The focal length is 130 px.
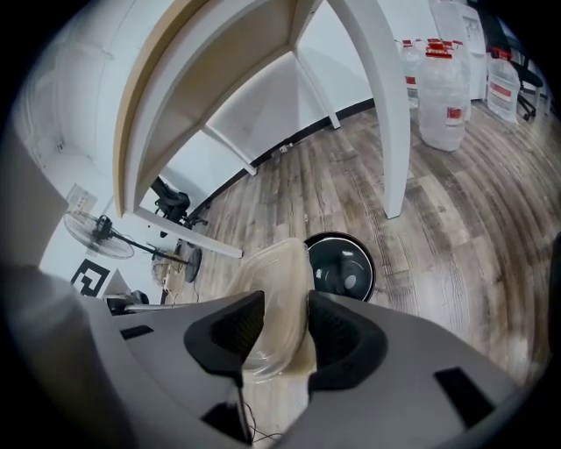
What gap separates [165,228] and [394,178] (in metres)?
0.997

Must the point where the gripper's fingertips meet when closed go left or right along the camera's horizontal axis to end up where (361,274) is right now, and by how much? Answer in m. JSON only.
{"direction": "right", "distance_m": 0.320}

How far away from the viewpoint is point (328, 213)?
0.703 meters

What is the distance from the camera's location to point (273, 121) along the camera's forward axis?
1.092 meters

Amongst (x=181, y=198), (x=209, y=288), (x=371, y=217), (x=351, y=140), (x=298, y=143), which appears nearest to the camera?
(x=371, y=217)

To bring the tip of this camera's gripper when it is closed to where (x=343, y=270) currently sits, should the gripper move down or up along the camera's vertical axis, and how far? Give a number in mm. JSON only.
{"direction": "down", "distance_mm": 131}

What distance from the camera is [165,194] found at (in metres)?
1.381

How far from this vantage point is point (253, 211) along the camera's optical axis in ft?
3.739

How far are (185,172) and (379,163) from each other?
7.088ft

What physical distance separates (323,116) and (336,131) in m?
0.226

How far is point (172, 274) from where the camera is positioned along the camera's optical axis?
1.748 m

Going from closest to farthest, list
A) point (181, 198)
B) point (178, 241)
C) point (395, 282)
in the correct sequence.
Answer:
point (395, 282) < point (181, 198) < point (178, 241)

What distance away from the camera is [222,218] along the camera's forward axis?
4.839ft

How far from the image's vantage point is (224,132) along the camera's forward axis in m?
1.170

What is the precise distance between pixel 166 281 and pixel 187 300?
0.801m

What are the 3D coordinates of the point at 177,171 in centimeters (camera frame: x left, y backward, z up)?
(146.8, -153.9, 77.9)

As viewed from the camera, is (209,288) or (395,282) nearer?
(395,282)

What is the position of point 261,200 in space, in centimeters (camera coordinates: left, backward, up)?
(17.1, -114.4, 22.7)

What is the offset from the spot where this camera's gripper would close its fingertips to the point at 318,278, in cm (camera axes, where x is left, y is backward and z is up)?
(-15.3, -38.9, -15.0)

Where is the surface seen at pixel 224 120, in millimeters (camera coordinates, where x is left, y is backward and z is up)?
(557, -1062, 1045)

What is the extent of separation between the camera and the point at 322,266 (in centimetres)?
49.7

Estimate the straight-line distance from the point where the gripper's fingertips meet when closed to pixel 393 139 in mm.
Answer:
368

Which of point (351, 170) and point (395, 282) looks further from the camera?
point (351, 170)

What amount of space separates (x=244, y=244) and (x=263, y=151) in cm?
103.7

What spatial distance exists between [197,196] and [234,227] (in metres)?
1.305

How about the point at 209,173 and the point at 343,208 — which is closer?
the point at 343,208

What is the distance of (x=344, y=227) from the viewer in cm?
61.5
